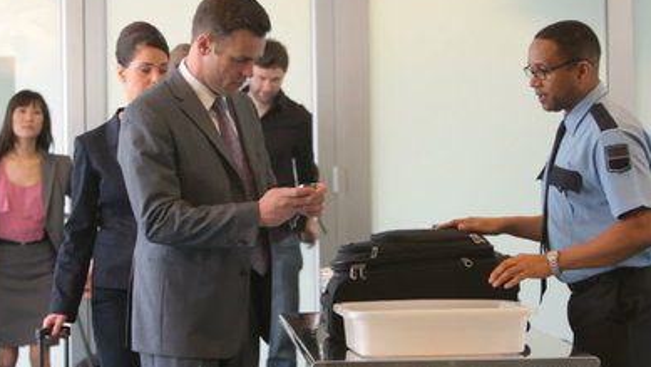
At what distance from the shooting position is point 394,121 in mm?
5371

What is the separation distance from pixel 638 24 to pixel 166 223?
11.9 ft

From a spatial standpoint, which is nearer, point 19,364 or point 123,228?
point 123,228

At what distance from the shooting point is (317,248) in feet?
17.5

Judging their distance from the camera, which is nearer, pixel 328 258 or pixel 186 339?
pixel 186 339

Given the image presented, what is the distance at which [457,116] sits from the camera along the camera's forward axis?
5.40m

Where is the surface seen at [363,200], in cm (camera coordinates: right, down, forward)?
(18, 8, 530)

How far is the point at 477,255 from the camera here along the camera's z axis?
2.58 m

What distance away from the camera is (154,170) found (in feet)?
8.15

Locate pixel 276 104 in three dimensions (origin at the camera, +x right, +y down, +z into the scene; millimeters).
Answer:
(-206, -334, 4824)

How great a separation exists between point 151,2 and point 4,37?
28.0 inches

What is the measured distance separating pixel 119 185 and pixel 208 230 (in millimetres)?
869

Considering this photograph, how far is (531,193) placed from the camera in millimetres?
5426

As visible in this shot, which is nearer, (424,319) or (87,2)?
(424,319)

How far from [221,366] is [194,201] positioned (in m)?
0.38

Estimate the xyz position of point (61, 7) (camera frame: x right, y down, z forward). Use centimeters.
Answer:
(-123, -82, 527)

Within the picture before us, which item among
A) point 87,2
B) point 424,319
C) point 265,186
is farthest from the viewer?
point 87,2

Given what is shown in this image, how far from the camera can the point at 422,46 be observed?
5373 millimetres

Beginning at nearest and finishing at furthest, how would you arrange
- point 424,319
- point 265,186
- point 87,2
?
point 424,319, point 265,186, point 87,2

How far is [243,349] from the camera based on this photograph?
2.62 meters

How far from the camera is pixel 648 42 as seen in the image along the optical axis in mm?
5462

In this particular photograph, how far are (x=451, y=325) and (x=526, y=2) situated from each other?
3377 millimetres

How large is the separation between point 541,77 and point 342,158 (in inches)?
97.4
